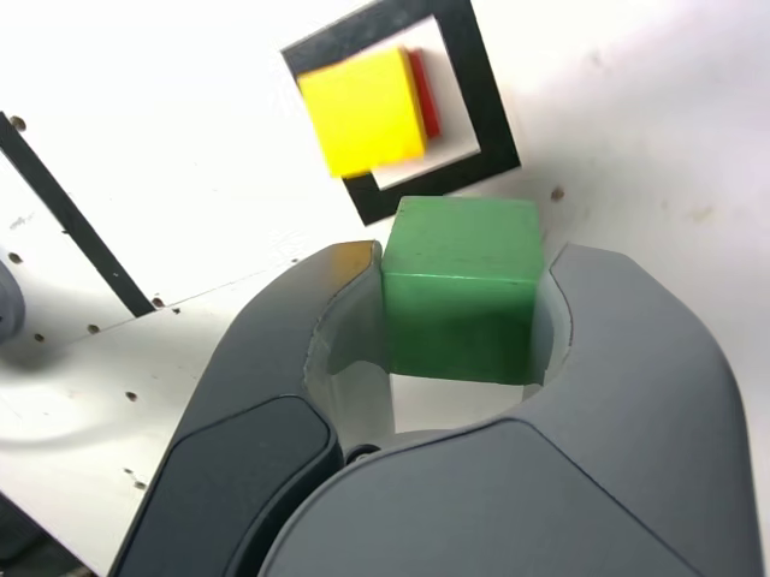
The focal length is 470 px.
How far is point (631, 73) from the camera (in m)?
0.234
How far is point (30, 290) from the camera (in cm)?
34.2
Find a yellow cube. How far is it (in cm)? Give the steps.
Position in the image: (362, 102)
Edges: (350, 60), (381, 165)
Apparent span = √((381 - 350)² + (165 - 60)²) = 109 px
Actual span ≈ 4.0 cm
Depth = focal length × actual span / apparent span = 470 × 4.0 / 109 = 17.2 cm
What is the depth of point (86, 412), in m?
0.402
